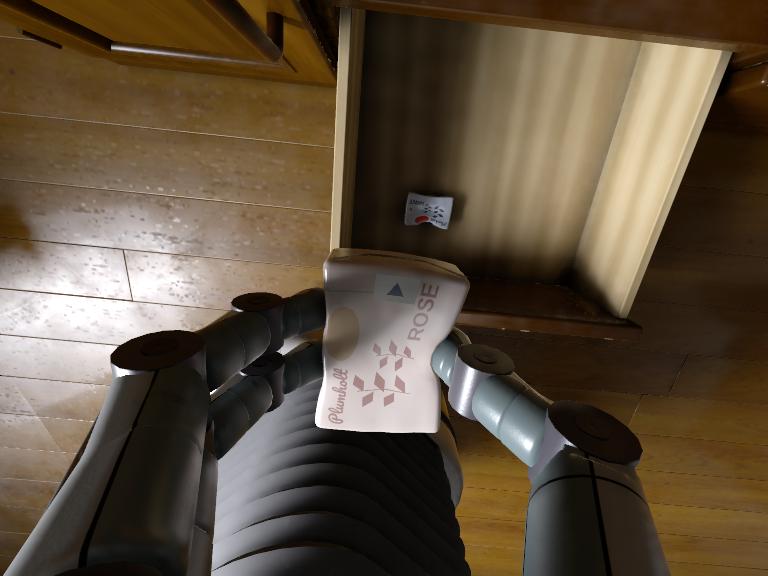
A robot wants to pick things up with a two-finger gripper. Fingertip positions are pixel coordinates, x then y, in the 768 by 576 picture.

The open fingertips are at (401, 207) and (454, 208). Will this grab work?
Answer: Yes

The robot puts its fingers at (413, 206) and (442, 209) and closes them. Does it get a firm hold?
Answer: No

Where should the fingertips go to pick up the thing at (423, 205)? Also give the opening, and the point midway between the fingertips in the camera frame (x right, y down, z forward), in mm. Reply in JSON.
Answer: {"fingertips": [[424, 228], [430, 188]], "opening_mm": 64, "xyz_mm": [71, -128, 508]}

